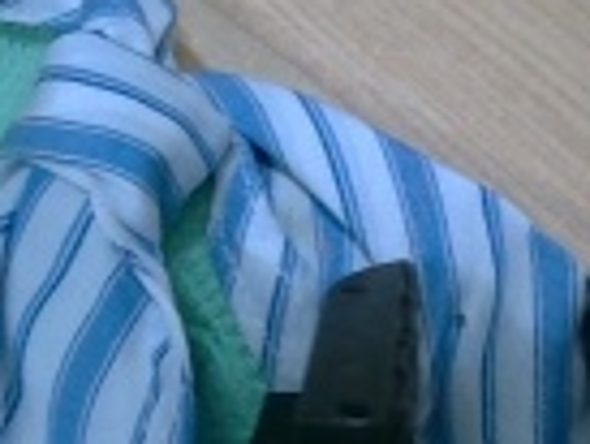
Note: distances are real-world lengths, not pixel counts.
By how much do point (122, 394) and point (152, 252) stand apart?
14mm

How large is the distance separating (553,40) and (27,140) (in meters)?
0.069

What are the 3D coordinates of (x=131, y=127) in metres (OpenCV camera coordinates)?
(-0.016, -0.009, 0.096)

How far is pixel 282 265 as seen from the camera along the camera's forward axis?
0.309ft

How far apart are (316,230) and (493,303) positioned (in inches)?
0.78

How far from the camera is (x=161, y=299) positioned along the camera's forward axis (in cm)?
9.1

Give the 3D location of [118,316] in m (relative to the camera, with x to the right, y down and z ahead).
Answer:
(-0.016, 0.009, 0.091)

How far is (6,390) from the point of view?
9.1cm

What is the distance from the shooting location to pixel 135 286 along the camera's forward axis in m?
0.091

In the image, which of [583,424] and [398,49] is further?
[398,49]

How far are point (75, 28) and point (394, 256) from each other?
0.057 m

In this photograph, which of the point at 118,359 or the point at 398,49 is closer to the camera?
the point at 118,359

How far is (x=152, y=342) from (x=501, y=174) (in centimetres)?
5.4

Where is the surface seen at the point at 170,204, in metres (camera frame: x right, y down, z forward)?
(-0.012, -0.002, 0.097)

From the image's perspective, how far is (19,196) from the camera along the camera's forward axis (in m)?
0.105

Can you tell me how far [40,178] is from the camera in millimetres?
101

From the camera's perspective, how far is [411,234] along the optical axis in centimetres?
9.4

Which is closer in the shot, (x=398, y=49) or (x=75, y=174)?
(x=75, y=174)

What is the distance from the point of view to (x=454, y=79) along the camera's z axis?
0.127 metres

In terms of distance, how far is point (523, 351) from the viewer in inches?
3.51

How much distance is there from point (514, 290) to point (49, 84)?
0.051 metres
